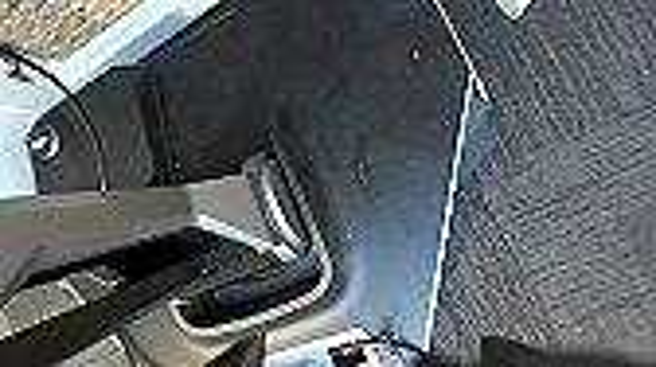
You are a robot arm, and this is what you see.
### Roughly how far is the point at x=372, y=138 from the point at x=536, y=142 in the actual scene?
16.1 inches.

### What's the camera depth reading for the point at x=372, y=138?
16.0 inches.

### How far does the point at x=517, y=247 sit from the point at x=56, y=259?
27.7 inches.

### How far is the point at x=283, y=181 located from the point at x=505, y=76?
20.0 inches.

### Depth comparison between the point at x=517, y=247 and the point at x=283, y=181: which is farther?
The point at x=517, y=247.

### Which is farther away in this picture, the point at x=56, y=259 or the point at x=536, y=142?
The point at x=536, y=142.

